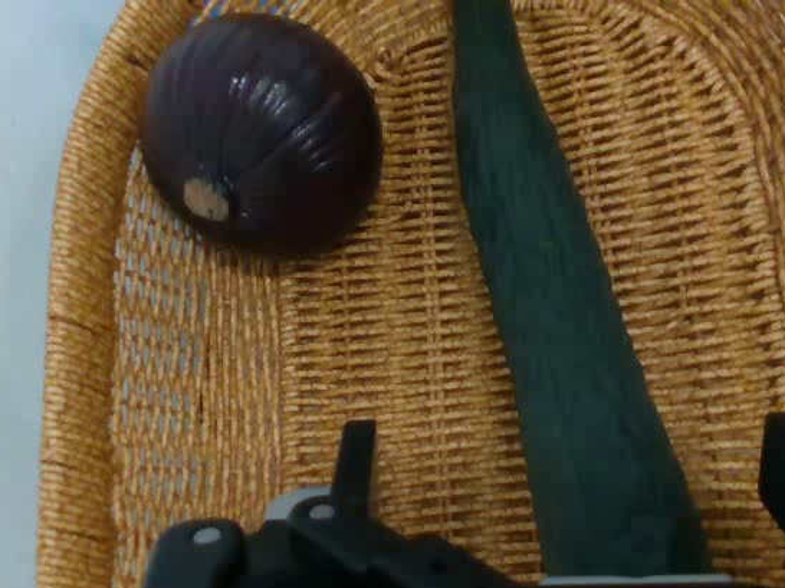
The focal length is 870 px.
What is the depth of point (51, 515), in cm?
26.3
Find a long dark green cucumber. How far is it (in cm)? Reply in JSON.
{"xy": [614, 506], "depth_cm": 21.4}
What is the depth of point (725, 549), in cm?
25.2
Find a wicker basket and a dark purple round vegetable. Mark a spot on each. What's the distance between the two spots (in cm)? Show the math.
Wicker basket: pixel (719, 122), depth ≈ 28.4 cm
Dark purple round vegetable: pixel (262, 137), depth ≈ 27.1 cm
Gap in the image plane ≈ 14.6 cm
Depth gap = 28.4 - 27.1 = 1.3 cm
Distance = sqrt(gap in the image plane^2 + depth gap^2) = sqrt(14.6^2 + 1.3^2) = 14.7 cm
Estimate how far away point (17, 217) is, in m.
0.409
